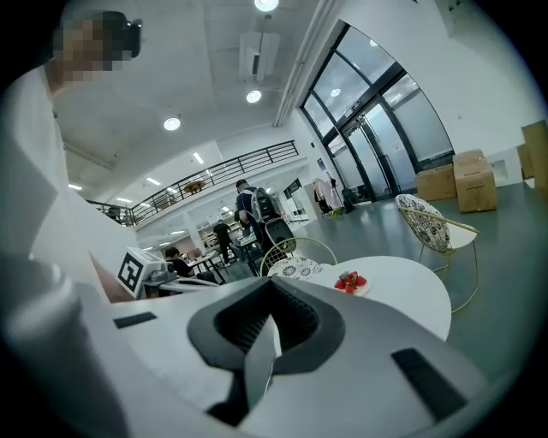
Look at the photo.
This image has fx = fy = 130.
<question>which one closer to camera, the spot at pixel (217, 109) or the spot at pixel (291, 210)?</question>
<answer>the spot at pixel (217, 109)</answer>
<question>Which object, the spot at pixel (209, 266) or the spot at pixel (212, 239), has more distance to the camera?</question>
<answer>the spot at pixel (212, 239)</answer>
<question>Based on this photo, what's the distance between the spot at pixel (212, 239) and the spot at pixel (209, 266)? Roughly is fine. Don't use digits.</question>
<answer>one hundred sixty centimetres</answer>
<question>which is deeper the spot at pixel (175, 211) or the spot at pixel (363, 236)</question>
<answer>the spot at pixel (175, 211)</answer>
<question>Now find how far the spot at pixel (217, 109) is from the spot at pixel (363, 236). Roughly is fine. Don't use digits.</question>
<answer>five hundred eighty-five centimetres</answer>
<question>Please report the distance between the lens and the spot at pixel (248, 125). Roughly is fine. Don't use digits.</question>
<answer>four hundred eighty-three centimetres</answer>
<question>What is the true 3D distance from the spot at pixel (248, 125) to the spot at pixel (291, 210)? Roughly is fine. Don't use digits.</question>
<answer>four hundred twenty-one centimetres</answer>
